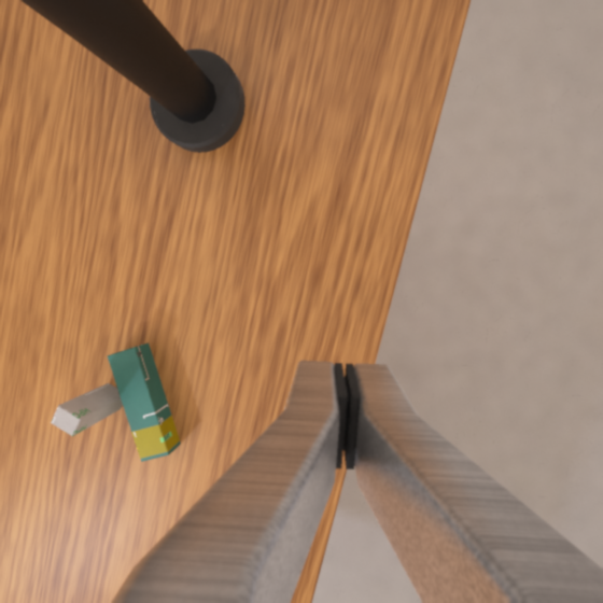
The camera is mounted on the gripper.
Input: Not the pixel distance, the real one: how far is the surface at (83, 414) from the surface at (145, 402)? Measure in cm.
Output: 6
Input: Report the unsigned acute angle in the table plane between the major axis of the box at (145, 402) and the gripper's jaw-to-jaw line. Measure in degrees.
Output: 70
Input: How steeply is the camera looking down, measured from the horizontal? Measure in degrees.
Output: 80
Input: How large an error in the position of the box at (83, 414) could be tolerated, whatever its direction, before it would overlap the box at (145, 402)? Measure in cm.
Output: 1
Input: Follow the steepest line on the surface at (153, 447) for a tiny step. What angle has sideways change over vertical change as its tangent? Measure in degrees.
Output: 90
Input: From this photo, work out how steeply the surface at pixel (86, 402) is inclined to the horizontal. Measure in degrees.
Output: 90
